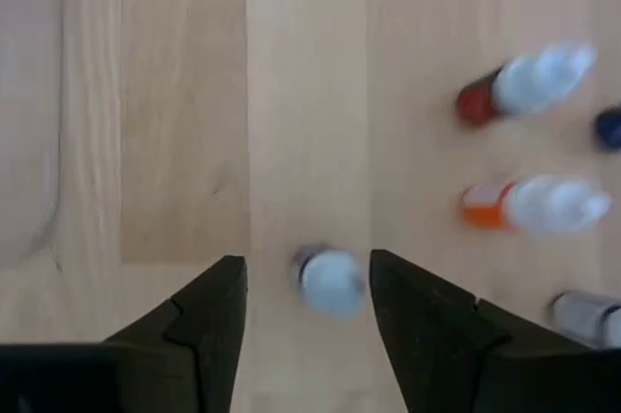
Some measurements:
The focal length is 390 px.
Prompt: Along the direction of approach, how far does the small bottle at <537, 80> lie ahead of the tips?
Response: 2.4 cm

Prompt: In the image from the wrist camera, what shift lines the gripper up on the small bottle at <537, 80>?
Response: Right by 6.8 cm, up by 4.8 cm

